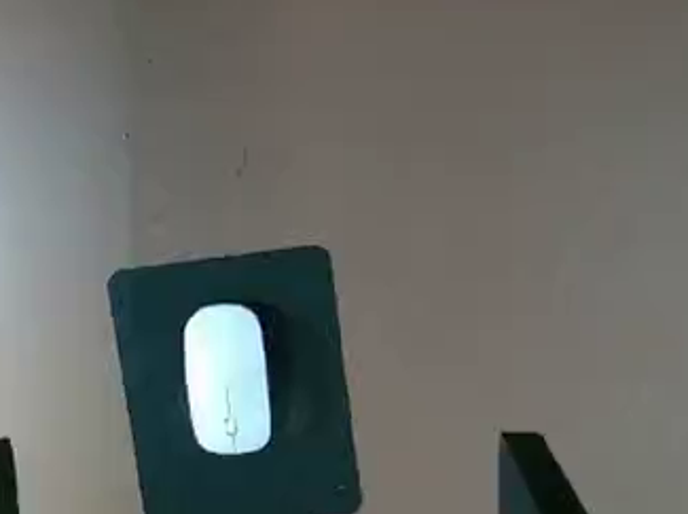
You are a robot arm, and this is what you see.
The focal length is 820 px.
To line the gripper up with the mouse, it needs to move 5.2 cm left.
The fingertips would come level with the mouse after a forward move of 41.7 cm.
